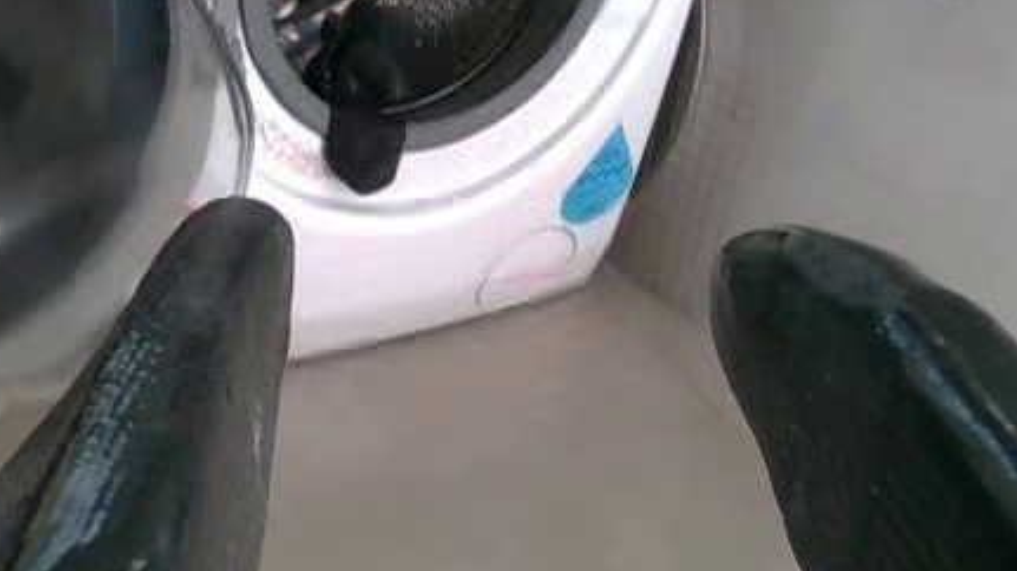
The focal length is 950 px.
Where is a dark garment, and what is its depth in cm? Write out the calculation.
Position in the image: (359, 121)
Edge pixels: (354, 189), (362, 5)
Span in the image = √((362 − 354)² + (189 − 5)²) = 184 px
Real span ≈ 17.1 cm
Depth = focal length × real span ÷ span in the image = 950 × 17.1 ÷ 184 = 88.3 cm
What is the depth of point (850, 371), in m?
0.073
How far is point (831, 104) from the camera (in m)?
0.896
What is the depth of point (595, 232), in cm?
104.6
